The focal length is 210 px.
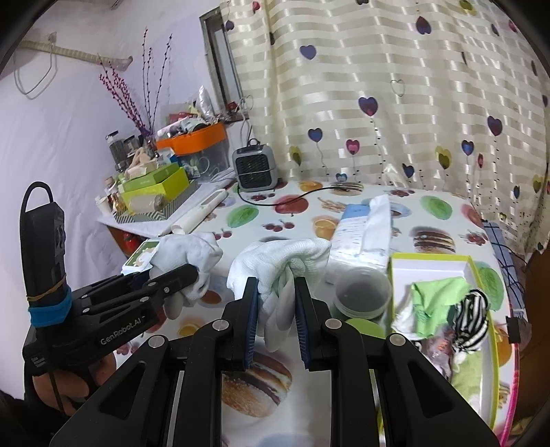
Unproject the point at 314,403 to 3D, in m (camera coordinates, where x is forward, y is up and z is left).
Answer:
(0.172, -0.189, -0.045)

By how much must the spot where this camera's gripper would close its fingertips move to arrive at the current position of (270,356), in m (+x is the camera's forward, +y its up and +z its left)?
(0.103, -0.120, 0.005)

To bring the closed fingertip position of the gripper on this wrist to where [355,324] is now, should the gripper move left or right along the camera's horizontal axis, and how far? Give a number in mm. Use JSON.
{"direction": "right", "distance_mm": 81}

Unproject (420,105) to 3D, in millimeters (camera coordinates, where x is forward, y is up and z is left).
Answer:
(418, 359, -423)

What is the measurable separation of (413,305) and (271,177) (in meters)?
0.488

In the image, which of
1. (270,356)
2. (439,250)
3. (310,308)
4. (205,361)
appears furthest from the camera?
(439,250)

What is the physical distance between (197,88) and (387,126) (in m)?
0.761

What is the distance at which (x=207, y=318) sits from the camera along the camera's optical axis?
0.292 meters

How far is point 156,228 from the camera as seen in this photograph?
1.898 feet

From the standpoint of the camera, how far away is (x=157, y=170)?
0.655 m

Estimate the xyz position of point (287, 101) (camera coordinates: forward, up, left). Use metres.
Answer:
(0.581, 0.407, -0.046)

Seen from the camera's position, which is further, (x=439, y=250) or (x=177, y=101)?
(x=177, y=101)

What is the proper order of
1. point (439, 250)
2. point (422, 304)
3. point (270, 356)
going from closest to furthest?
point (422, 304) → point (270, 356) → point (439, 250)

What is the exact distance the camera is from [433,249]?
1.000ft

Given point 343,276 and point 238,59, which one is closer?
point 343,276

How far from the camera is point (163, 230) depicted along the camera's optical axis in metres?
0.562

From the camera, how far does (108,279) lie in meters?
0.165

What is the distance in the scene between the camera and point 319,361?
6.4 centimetres

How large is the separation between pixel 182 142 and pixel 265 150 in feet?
1.204

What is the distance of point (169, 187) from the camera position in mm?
652

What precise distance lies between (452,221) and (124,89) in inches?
55.64

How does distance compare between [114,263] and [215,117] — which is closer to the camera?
[215,117]

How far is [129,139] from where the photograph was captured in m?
0.924

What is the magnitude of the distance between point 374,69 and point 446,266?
0.541 meters

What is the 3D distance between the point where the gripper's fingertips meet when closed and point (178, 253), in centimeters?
10.2

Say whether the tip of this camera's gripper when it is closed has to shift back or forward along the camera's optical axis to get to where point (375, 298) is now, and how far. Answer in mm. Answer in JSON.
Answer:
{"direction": "forward", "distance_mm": 76}

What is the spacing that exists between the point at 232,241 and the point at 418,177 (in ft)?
1.937
